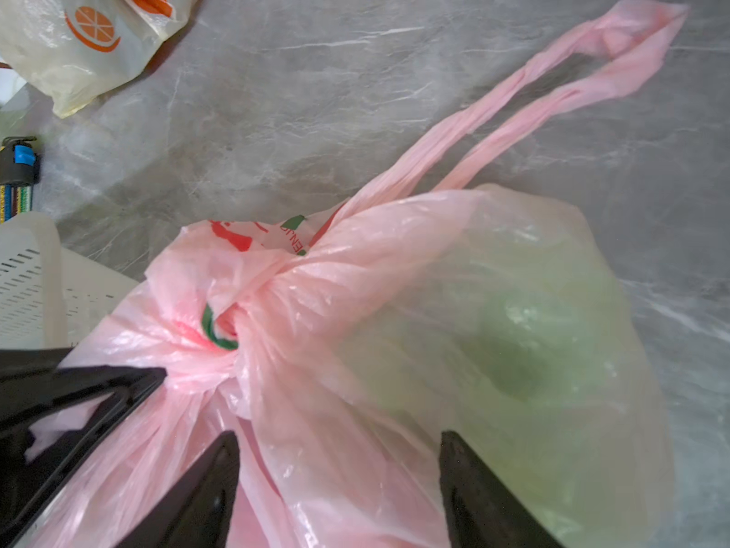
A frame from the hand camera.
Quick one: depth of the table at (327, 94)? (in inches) Approx. 9 in.
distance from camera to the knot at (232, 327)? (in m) Approx. 0.10 m.
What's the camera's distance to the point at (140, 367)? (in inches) Approx. 4 in.
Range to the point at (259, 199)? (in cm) Approx. 25 cm.
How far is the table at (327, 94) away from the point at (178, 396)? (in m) Approx. 0.22 m.
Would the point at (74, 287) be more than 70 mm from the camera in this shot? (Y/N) Y.
